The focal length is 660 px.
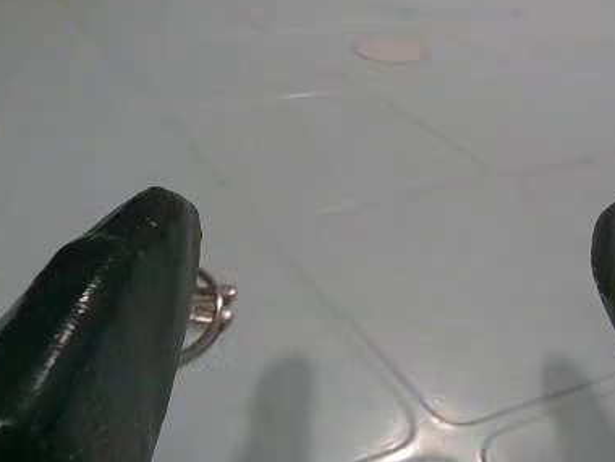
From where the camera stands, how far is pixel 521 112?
0.374m

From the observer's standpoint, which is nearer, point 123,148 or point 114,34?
point 123,148

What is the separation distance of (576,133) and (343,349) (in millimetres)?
215

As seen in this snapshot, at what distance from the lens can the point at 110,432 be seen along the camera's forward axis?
0.071 meters

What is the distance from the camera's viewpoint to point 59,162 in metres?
0.305

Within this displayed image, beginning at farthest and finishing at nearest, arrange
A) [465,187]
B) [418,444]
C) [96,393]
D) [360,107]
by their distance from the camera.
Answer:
[360,107], [465,187], [418,444], [96,393]

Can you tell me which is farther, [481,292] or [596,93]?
[596,93]

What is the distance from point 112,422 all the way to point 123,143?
26.8cm

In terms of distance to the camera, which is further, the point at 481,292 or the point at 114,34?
the point at 114,34

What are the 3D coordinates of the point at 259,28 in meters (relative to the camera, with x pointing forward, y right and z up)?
(0.485, -0.036, 0.152)

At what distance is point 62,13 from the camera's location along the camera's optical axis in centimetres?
49.7

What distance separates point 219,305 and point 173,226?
0.137 metres

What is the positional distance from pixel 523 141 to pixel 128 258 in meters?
0.300

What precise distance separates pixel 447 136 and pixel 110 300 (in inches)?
11.54

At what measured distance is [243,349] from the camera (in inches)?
8.29

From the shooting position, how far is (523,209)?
0.283m

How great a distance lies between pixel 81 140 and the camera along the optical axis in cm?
32.4

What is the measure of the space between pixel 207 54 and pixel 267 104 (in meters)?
0.091

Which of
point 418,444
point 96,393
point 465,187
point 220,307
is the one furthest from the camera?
point 465,187

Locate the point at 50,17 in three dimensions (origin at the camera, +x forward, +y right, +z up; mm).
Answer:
(492, -193, 162)

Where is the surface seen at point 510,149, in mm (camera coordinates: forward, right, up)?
(332, 105, 42)

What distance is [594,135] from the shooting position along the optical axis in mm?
352

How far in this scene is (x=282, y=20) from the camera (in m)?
0.504
